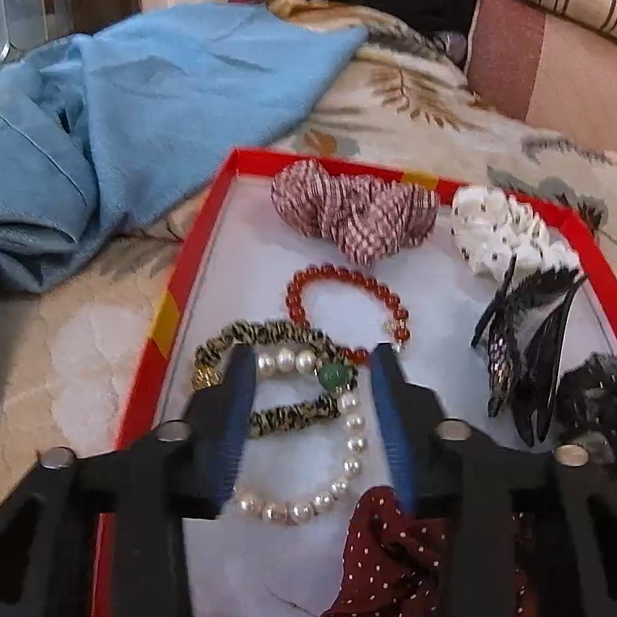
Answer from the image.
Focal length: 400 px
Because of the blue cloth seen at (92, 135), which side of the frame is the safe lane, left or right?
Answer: right
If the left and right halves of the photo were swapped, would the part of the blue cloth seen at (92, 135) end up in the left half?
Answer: no
